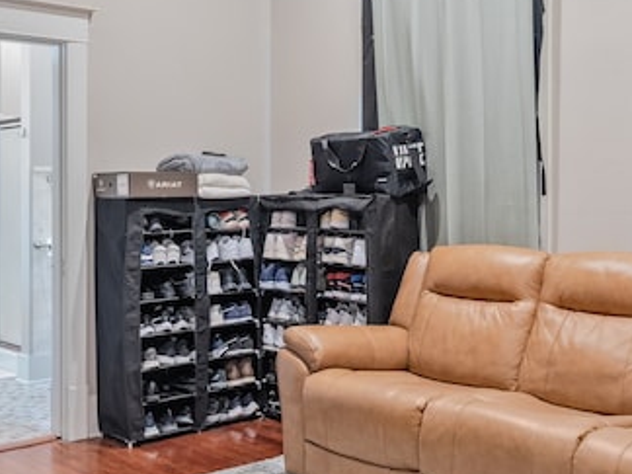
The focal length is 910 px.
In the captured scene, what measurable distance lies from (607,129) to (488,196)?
2.03 ft

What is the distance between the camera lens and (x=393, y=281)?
465cm

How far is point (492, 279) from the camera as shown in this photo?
13.5ft

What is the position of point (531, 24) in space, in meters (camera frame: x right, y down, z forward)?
(0.98, -0.98, 4.27)

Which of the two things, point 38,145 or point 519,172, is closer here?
point 519,172

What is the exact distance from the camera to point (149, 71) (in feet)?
16.2

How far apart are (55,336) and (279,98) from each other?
6.52 ft

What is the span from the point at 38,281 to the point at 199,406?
1702 millimetres

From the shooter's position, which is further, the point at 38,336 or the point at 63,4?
the point at 38,336

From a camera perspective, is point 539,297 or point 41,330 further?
point 41,330

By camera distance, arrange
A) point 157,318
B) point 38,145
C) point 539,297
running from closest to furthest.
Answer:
point 539,297, point 157,318, point 38,145

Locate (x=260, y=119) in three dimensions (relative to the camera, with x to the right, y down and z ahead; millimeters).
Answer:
(-342, -721, 5580)

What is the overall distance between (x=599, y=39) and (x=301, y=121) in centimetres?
186

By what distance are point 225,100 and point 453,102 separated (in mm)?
1454

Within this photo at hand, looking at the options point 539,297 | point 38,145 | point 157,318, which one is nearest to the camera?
point 539,297

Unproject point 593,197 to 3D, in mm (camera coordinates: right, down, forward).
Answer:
(1214, -179, 4197)

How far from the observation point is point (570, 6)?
422 centimetres

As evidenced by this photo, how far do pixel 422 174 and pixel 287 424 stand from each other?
4.73 feet

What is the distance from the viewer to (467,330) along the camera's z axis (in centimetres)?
407

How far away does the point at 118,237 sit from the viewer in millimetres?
4557

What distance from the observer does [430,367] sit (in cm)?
413

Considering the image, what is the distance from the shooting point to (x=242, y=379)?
16.8 feet

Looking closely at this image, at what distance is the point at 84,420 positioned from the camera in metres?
4.71
